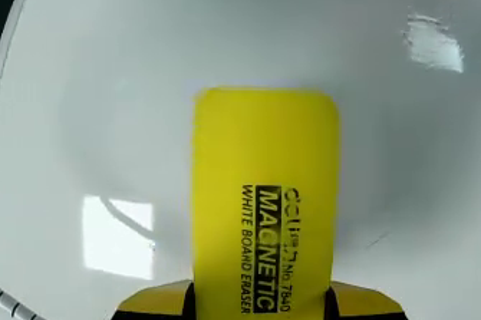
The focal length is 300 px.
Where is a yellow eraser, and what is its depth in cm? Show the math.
Position in the image: (263, 141)
Edge pixels: (193, 231), (333, 235)
Size in the image = sqrt((333 - 193)^2 + (235 - 231)^2) = 140 px
Actual size: about 4.2 cm
Distance = focal length * actual size / size in the image = 300 * 4.2 / 140 = 9.0 cm
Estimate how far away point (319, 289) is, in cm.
8.9
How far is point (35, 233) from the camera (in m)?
0.18
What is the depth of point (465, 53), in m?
0.21
